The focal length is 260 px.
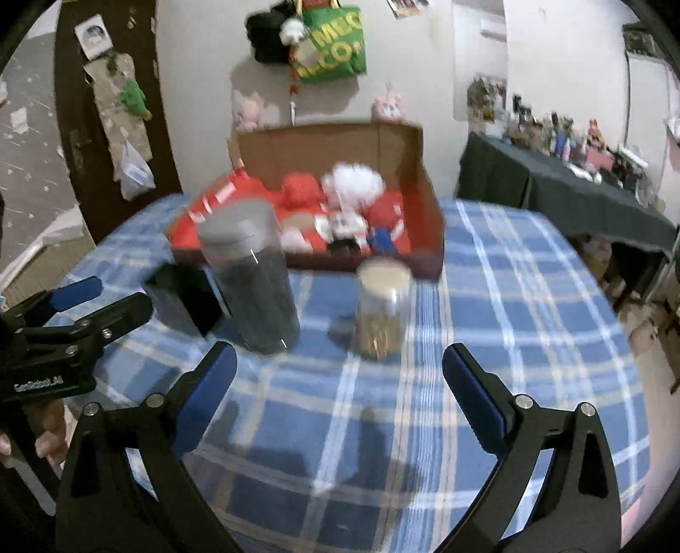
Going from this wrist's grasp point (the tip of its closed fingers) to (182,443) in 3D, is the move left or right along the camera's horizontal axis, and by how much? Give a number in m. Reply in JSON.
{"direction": "left", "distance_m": 0.047}

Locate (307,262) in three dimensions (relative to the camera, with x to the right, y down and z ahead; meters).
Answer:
(-0.033, -0.010, 0.286)

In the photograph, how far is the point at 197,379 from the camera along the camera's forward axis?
76mm

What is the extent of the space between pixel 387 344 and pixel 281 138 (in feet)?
1.392

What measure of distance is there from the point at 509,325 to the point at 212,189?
476 mm

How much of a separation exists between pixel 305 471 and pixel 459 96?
1.458 m

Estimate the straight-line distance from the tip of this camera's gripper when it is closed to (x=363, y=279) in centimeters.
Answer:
6.2

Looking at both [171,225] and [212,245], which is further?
[171,225]

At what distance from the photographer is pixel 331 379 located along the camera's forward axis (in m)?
0.201

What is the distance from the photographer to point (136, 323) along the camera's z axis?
113mm

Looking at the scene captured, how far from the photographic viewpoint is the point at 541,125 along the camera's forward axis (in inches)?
30.80

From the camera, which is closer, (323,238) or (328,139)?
(323,238)

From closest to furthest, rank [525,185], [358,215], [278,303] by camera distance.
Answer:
1. [278,303]
2. [358,215]
3. [525,185]

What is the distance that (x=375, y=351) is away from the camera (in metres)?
0.207

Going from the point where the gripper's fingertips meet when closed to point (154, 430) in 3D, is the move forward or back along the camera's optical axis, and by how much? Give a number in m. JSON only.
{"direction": "back", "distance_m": 0.080}

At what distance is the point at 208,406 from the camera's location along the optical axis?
7.6cm

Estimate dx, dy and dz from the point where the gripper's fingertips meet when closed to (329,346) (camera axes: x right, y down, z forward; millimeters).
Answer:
(-9, 30, 99)

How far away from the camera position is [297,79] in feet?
3.153

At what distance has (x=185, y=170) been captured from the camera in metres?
1.511

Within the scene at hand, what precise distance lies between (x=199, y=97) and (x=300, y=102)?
67.2 cm

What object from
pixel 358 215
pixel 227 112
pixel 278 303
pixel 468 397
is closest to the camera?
pixel 468 397

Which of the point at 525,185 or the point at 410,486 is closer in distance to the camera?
the point at 410,486

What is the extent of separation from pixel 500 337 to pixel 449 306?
64 mm

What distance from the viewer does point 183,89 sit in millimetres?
1131

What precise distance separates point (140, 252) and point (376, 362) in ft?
1.461

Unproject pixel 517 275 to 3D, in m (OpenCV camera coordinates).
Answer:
(0.232, 0.005, 0.282)

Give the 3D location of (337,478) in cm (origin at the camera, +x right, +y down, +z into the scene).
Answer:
(0.0, 14.0, 13.7)
